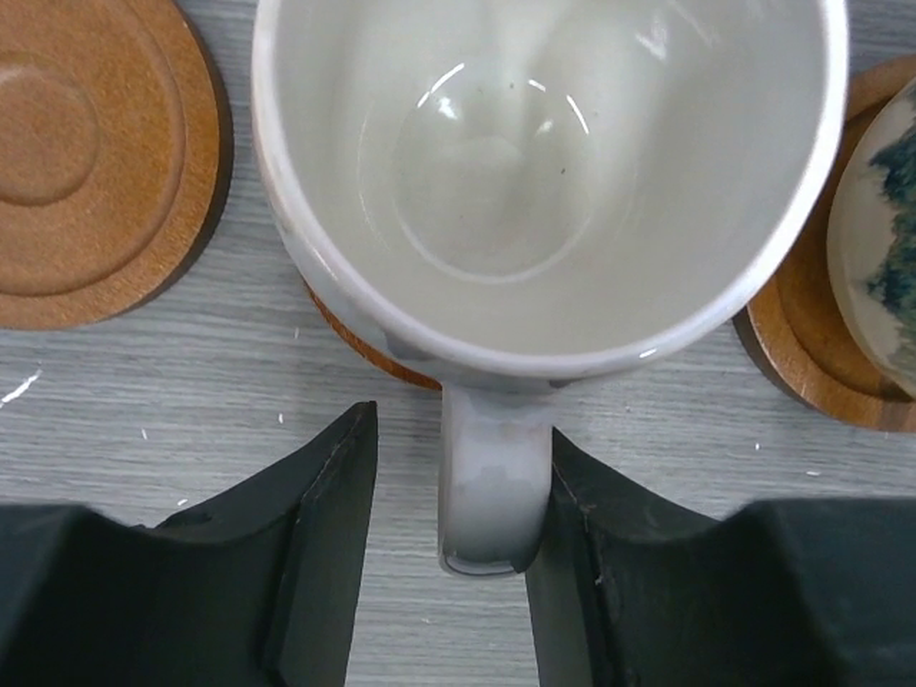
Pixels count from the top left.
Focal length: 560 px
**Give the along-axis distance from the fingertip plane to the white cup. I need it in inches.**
1.6 in

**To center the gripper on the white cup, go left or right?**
right

